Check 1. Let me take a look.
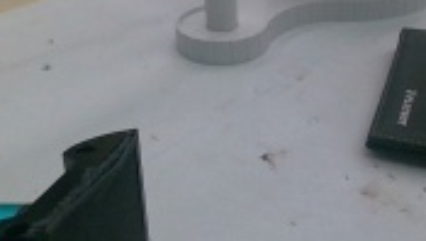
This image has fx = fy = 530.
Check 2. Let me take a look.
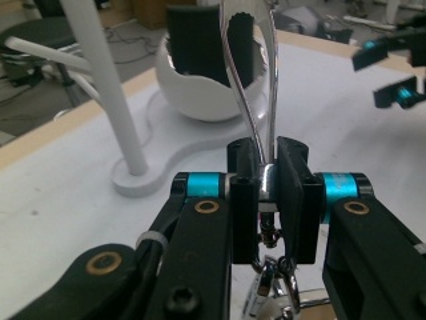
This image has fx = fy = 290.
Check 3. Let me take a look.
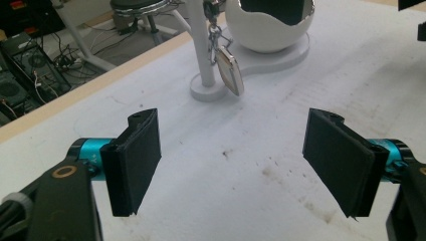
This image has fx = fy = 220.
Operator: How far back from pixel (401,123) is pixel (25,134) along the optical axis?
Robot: approx. 6.6 cm
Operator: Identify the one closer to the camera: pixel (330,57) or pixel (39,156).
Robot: pixel (39,156)
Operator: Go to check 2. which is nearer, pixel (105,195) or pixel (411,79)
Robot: pixel (411,79)
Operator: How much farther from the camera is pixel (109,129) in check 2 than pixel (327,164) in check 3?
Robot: 30.5 cm
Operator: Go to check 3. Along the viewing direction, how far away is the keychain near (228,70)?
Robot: approx. 26.7 cm
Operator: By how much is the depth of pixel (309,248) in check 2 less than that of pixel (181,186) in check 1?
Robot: 15.5 cm
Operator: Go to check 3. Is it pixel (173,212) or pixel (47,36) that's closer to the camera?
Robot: pixel (173,212)
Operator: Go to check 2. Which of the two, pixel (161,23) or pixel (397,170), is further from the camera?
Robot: pixel (161,23)
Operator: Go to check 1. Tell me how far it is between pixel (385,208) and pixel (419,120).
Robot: approx. 5.2 cm
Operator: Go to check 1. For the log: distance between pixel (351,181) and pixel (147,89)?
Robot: approx. 13.1 cm
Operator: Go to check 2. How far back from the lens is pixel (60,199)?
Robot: approx. 31.4 cm
